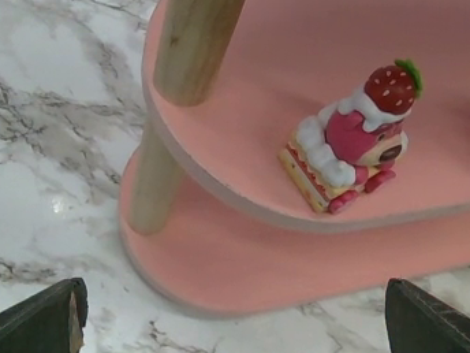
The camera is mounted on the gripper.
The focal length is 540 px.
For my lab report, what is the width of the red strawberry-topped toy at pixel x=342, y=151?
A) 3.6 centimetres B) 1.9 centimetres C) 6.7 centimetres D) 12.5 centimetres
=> C
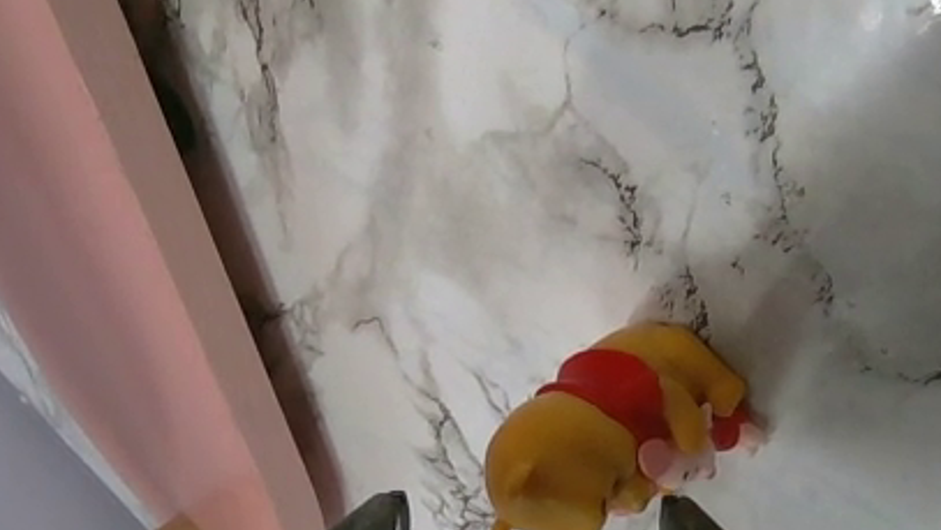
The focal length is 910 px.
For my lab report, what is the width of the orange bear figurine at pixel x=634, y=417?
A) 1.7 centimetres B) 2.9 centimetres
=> B
